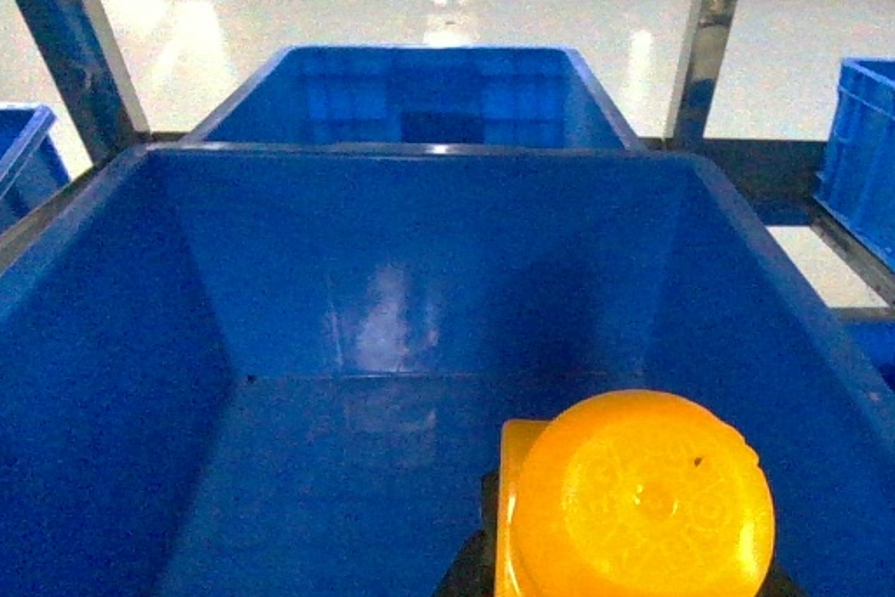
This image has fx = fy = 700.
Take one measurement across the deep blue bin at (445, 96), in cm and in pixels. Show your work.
True size ≈ 35.2 cm
Edges: (235, 93), (610, 99)
Apparent size = √((610 - 235)² + (99 - 93)²) = 375 px
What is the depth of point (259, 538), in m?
0.411
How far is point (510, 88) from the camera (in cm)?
80.4
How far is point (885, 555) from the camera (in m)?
0.242
